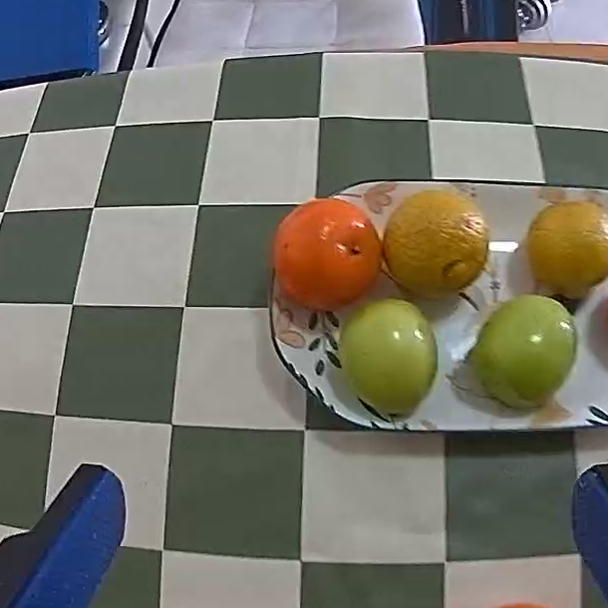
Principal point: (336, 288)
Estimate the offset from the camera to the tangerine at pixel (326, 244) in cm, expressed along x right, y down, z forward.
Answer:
-1.0, -2.8, 32.4
